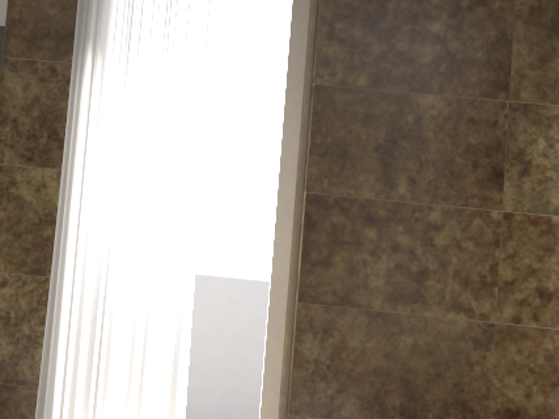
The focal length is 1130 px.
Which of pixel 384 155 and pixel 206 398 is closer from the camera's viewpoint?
pixel 384 155

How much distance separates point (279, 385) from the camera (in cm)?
396

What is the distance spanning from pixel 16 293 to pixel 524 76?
182cm

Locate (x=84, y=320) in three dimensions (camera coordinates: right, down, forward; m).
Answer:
(-0.64, 0.36, 3.79)

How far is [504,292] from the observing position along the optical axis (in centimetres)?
386

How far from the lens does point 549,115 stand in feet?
12.5

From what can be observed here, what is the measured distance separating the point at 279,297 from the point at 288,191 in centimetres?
35

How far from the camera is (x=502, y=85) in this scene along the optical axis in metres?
3.81

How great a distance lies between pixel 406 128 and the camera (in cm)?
380

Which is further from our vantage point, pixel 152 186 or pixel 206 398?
pixel 206 398

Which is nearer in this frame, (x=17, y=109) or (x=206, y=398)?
(x=17, y=109)

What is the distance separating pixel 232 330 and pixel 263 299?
0.24 meters

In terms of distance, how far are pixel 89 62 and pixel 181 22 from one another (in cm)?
34

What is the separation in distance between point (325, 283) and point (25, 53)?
125cm

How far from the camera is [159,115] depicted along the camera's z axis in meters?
3.76

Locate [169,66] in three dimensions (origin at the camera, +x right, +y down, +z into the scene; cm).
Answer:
(-36, -47, 372)

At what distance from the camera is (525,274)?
12.7 feet

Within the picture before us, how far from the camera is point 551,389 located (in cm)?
389

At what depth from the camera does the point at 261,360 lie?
6461mm

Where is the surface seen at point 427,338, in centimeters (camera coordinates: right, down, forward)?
(47, 40, 386)

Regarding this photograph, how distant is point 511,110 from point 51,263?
62.8 inches
